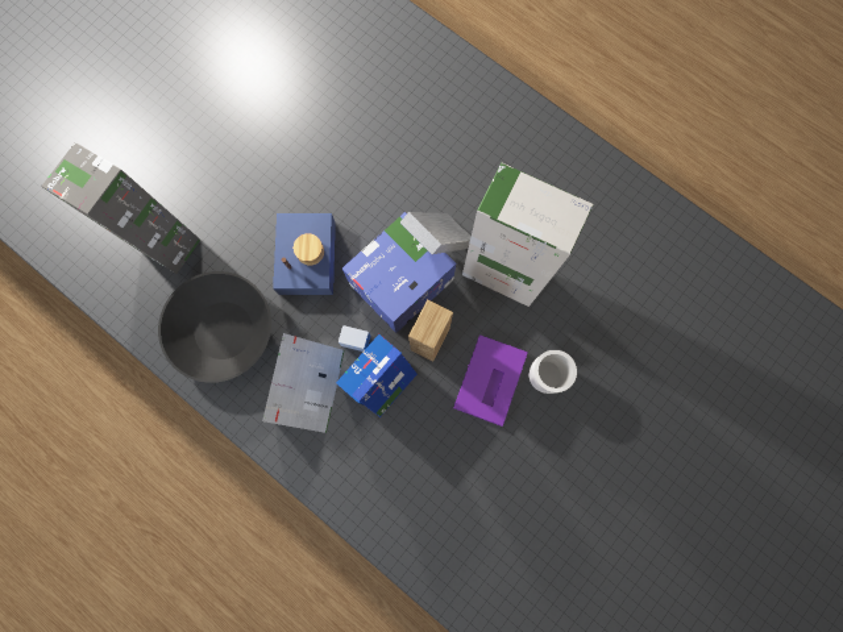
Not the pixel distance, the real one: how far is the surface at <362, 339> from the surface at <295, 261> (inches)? 5 inches
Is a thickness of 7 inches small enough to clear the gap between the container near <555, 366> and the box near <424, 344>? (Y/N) N
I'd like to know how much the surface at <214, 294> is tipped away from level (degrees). 40°
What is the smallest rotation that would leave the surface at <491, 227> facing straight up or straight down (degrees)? 90°
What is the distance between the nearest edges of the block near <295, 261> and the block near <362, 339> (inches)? 2 inches
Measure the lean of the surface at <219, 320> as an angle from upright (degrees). 90°
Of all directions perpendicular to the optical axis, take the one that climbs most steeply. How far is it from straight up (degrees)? 79°
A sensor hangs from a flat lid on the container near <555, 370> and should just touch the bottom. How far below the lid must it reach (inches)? 2 inches
